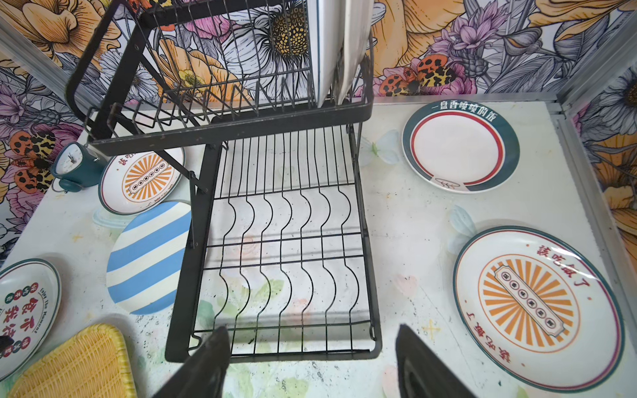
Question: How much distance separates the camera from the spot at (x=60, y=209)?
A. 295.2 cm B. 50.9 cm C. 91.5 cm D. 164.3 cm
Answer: B

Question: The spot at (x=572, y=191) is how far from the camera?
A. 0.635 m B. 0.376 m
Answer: B

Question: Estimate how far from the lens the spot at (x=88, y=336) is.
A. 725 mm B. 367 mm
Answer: B

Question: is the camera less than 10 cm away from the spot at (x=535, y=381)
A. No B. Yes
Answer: A

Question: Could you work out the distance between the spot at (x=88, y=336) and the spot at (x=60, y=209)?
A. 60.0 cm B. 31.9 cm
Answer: B

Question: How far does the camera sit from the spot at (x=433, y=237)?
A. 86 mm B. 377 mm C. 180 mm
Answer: B

